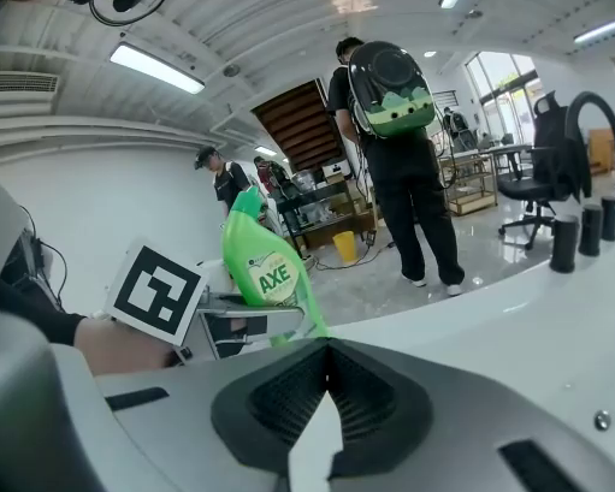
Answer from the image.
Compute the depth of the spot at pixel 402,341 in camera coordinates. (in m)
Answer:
~0.20 meters
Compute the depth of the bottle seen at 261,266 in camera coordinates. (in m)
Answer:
~0.21 meters
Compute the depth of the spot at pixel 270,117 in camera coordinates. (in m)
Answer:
~3.02 meters
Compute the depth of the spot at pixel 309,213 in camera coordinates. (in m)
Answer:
~2.86 meters
